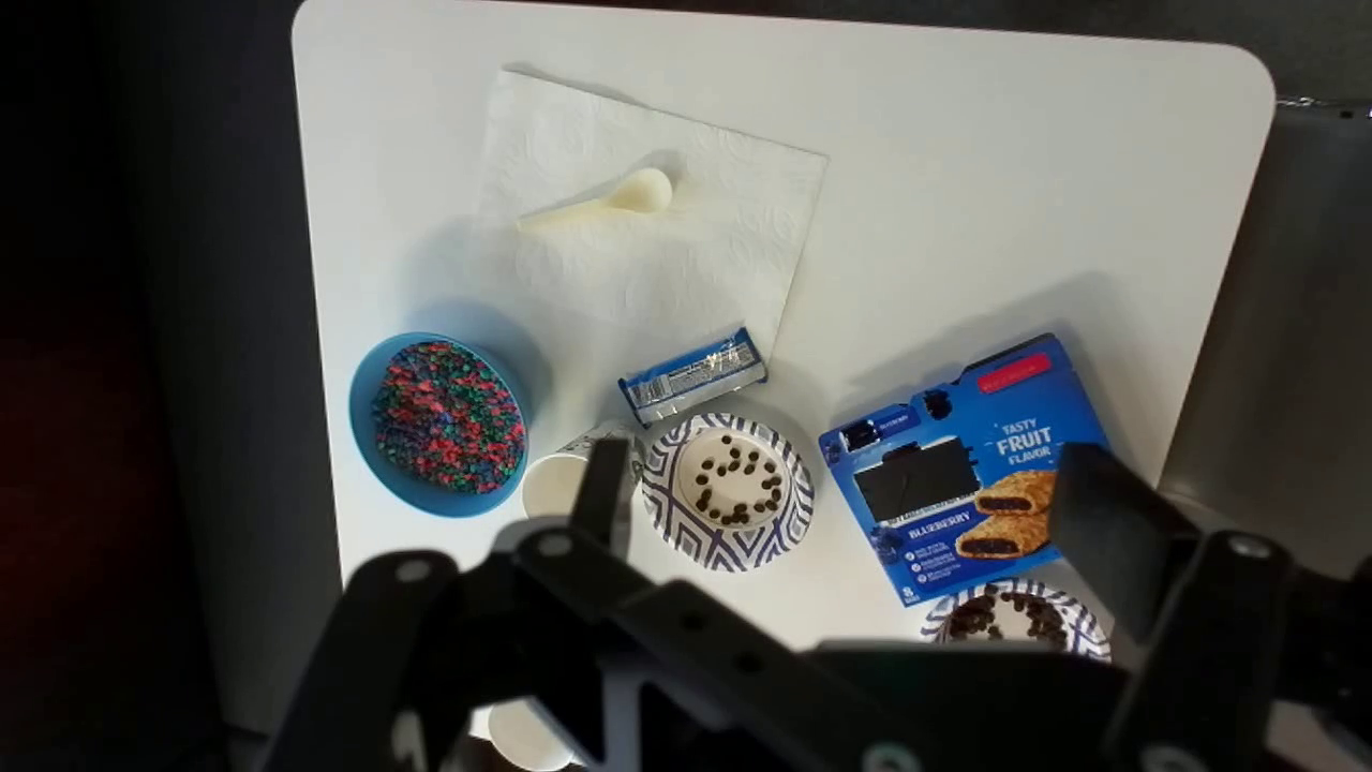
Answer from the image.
Compare the napkin seen at column 750, row 252 with the blue bowl seen at column 370, row 429: which one is closer to the camera? napkin
Does a 9 cm opening suffice to grasp the blue bowl seen at column 370, row 429 across its width? (Y/N) N.
What's the length of the vector from the blue bowl seen at column 370, row 429 to the napkin seen at column 750, row 252 in cm? 39.3
